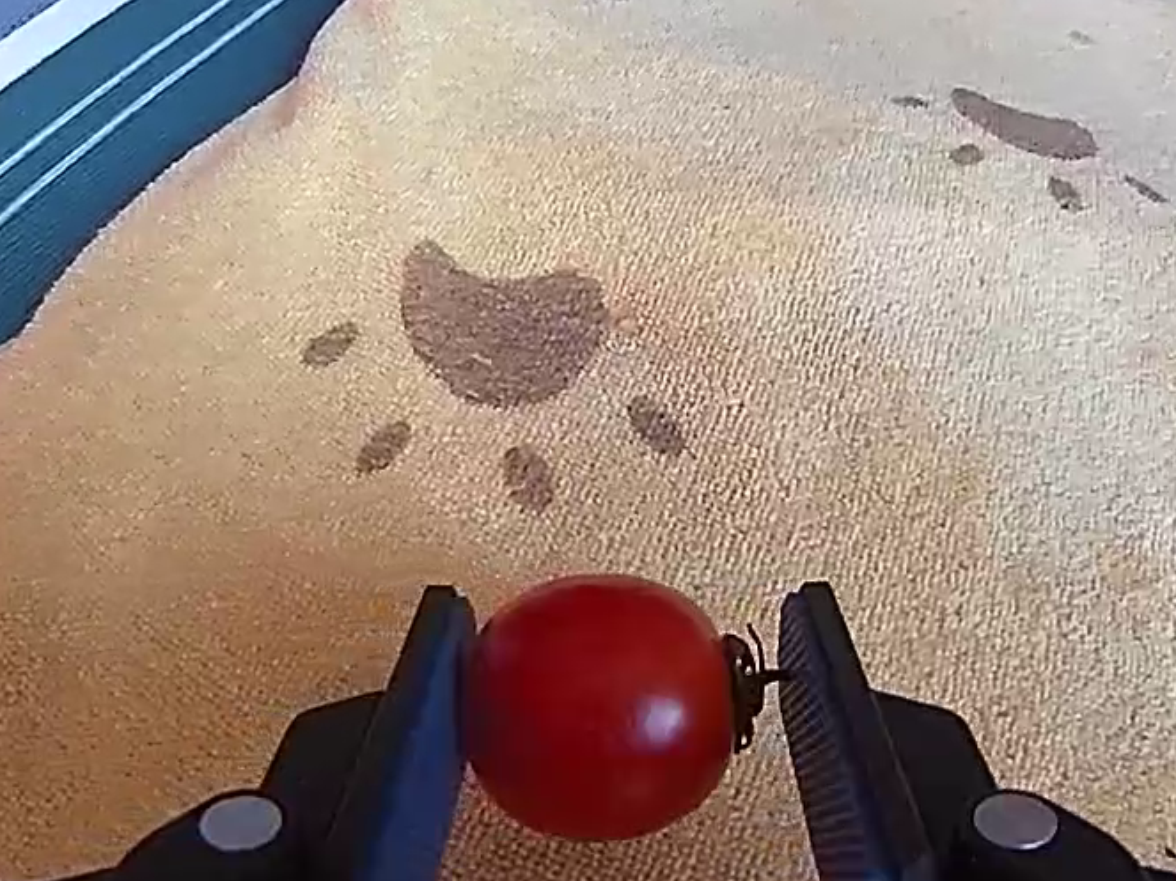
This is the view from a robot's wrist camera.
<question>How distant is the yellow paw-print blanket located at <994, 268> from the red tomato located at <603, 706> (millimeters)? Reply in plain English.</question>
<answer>The actual distance between the red tomato located at <603, 706> and the yellow paw-print blanket located at <994, 268> is close to 162 mm.</answer>
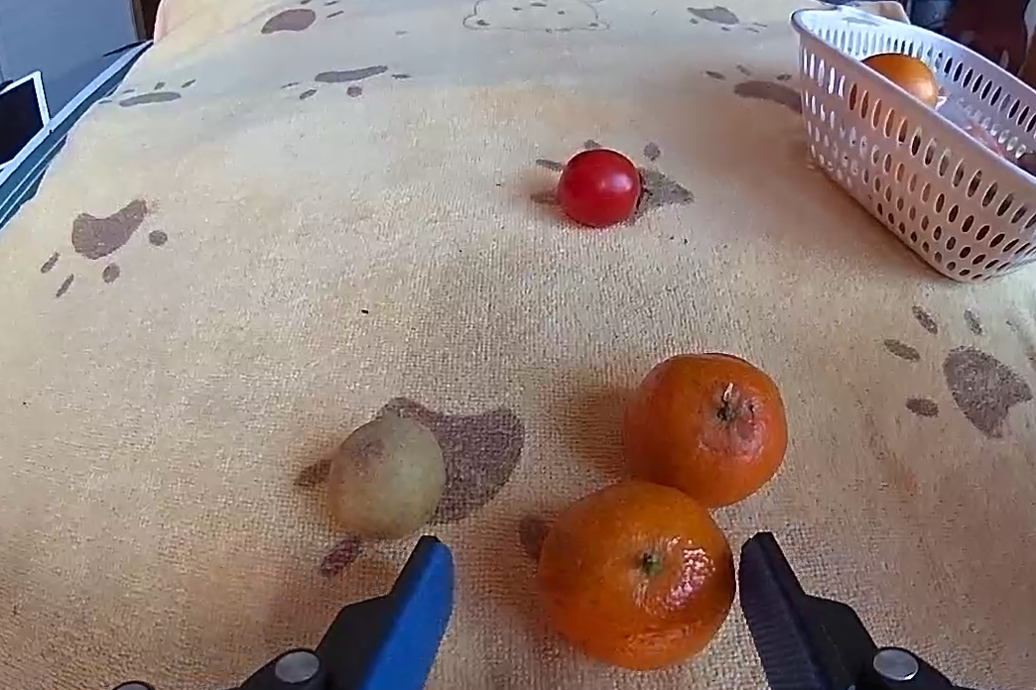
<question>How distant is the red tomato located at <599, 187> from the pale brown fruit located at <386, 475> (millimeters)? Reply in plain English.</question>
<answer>The actual distance between the pale brown fruit located at <386, 475> and the red tomato located at <599, 187> is close to 132 mm.</answer>
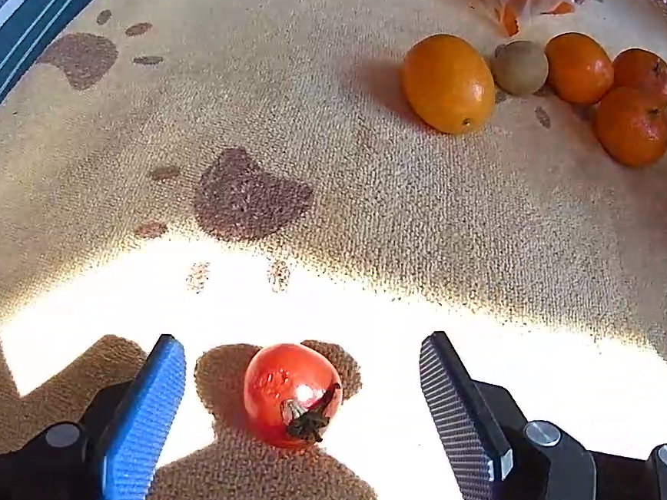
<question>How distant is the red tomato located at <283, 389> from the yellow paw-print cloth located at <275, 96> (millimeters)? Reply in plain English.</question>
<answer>The actual distance between the yellow paw-print cloth located at <275, 96> and the red tomato located at <283, 389> is close to 132 mm.</answer>
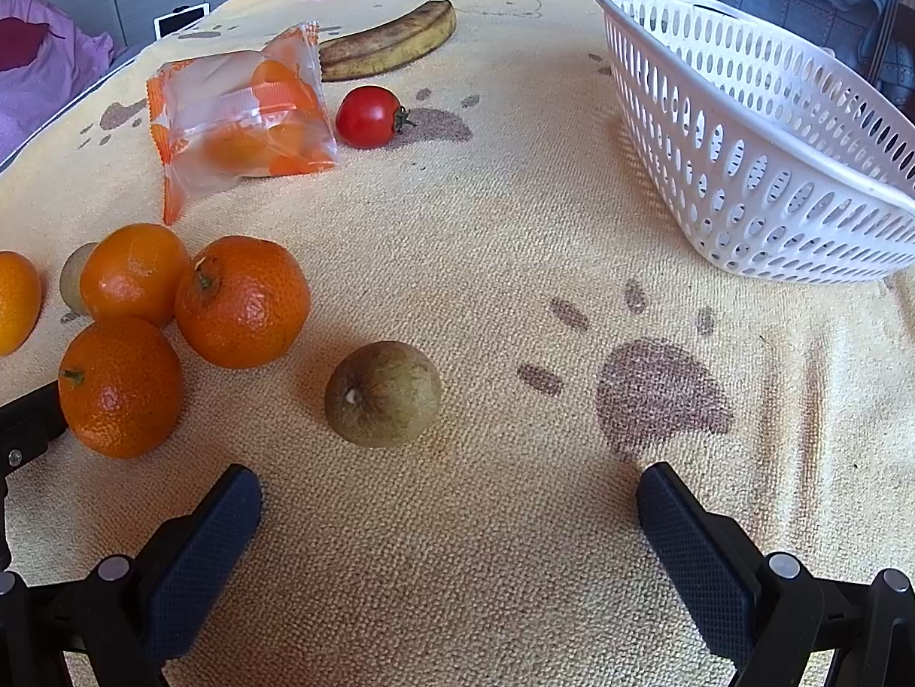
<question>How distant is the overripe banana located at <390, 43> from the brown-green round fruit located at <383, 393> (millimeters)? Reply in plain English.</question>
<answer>The actual distance between the brown-green round fruit located at <383, 393> and the overripe banana located at <390, 43> is close to 217 mm.</answer>
